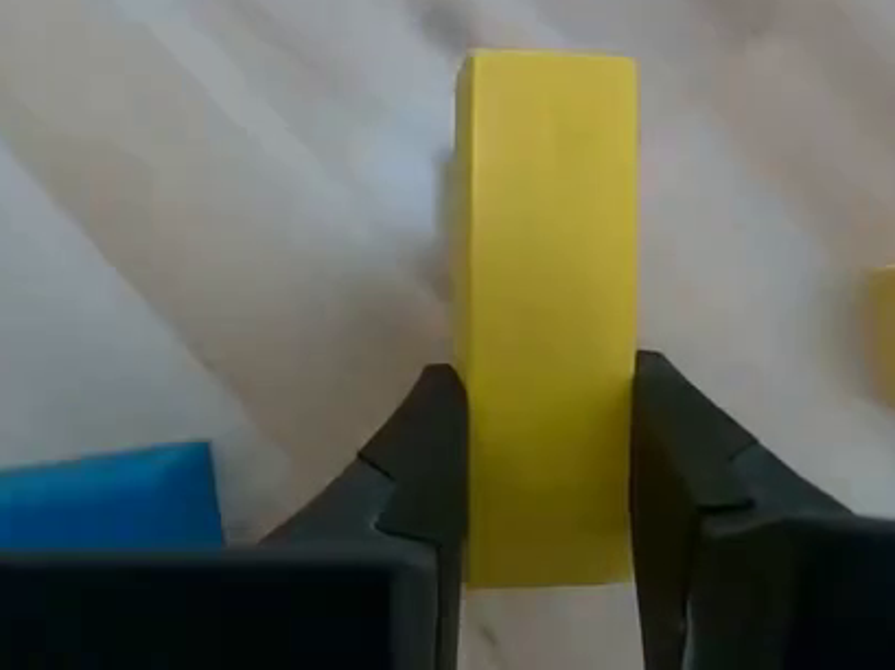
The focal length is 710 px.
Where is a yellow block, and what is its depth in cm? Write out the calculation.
Position in the image: (545, 104)
Edges: (544, 53), (544, 583)
Size in pixels = 583 - 53 = 530 px
Actual size ~ 7.2 cm
Depth = focal length * actual size / size in pixels = 710 * 7.2 / 530 = 9.6 cm
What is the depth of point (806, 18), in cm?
14.1
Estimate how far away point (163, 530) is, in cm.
10.9
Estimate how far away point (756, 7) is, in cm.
14.0
